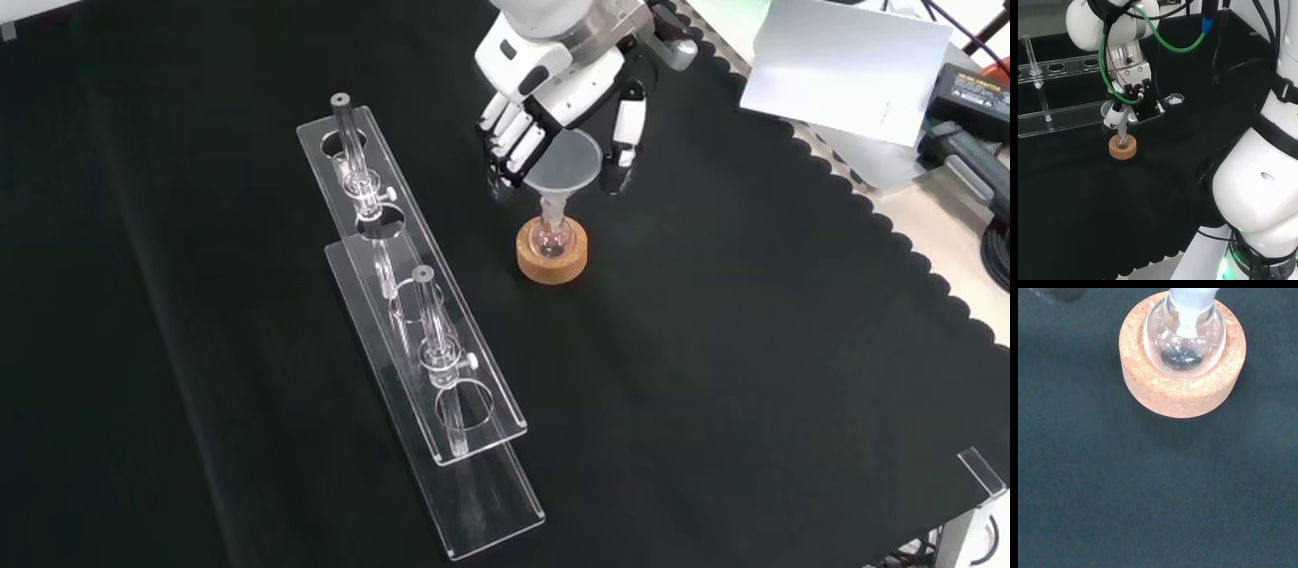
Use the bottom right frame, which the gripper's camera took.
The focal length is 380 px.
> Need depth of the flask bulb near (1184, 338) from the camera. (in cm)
21.8
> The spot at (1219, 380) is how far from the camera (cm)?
22.6
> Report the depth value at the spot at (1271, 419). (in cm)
24.8
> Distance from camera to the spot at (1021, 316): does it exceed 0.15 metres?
Yes.
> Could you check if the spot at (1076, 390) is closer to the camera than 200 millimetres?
No.
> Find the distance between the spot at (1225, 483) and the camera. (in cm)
23.2
